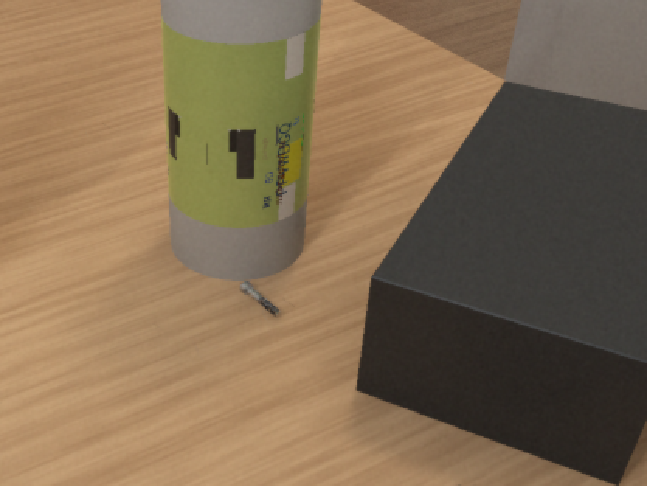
1. Estimate, in the real 3D scene, the distance from the spot at 210,250 to the box @ 546,277. Report lengths in centimeters. Number only.
20.0
2. How much distance separates the camera from the box @ 546,277 (centimeters)? Number only.
46.2
3. Which has the larger depth value, the spot at 33,6 or the spot at 300,131?
spot at 33,6
